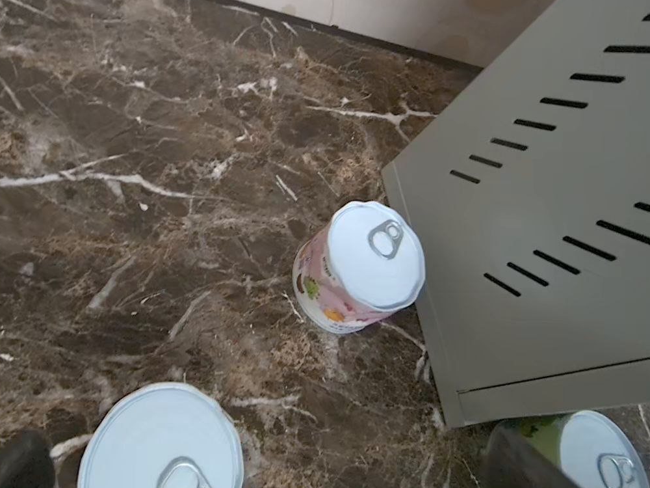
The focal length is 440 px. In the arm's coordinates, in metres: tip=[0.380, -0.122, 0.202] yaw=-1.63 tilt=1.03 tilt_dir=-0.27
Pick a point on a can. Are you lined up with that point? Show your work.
Can: pixel (360, 262)
Where the gripper would land if lowered straight down: (167, 473)
Error right in the picture ≈ 0.114 m
Error up in the picture ≈ 0.112 m
Picture right, in the arm's axes = (cos(yaw), sin(yaw)) = (cos(-1.63), sin(-1.63)) = (-0.059, -0.998)
Picture up, in the arm's axes = (-sin(yaw), cos(yaw)) = (0.998, -0.059)
Move = error right * picture right + error up * picture up = 0.114 * (-0.059, -0.998) + 0.112 * (0.998, -0.059) = (0.105, -0.120) m
Target = tip + move = (0.380, -0.122) + (0.105, -0.120) = (0.485, -0.242) m
Length of the move = sqrt(0.105^2 + (-0.120)^2) = 0.159 m
Lined up (within 0.02 m)? 0.159 >= 0.02, so no
